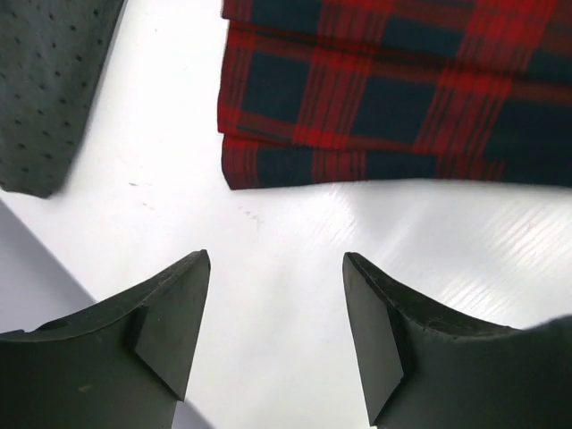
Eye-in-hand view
Measured from the camera, is point <409, 298> farther than point <6, 167>? (Y/N) N
how far is point <130, 30> from point <409, 298> in real life 331 mm
Guess how far point <130, 30> is from the lens. 305 mm
Is point <235, 66> at less than 150 mm from the camera? (Y/N) N
Is point <118, 155> at less than 100 mm from the camera? (Y/N) N
